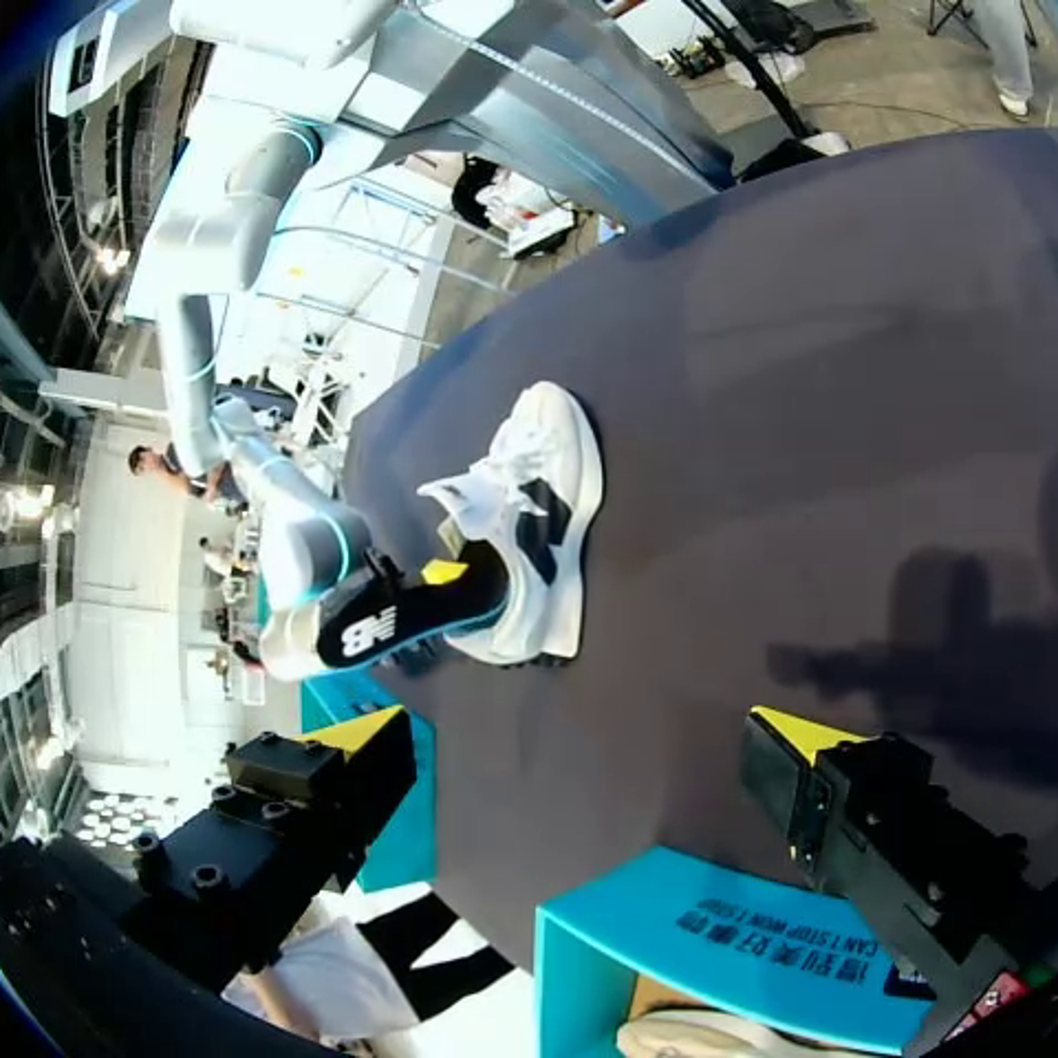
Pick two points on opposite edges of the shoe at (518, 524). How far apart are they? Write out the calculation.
True span ~ 22.4 cm
Opposite edges: (501, 425), (542, 653)
Span in pixels = sqrt((542 - 501)**2 + (653 - 425)**2) = 232 px
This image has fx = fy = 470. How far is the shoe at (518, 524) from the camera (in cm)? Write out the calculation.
Depth = focal length * true span / span in pixels = 470 * 22.4 / 232 = 45.4 cm
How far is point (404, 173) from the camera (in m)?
2.350
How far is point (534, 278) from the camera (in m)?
2.028
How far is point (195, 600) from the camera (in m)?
4.831
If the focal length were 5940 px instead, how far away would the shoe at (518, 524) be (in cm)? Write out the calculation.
Depth = focal length * true span / span in pixels = 5940 * 22.4 / 232 = 573.5 cm
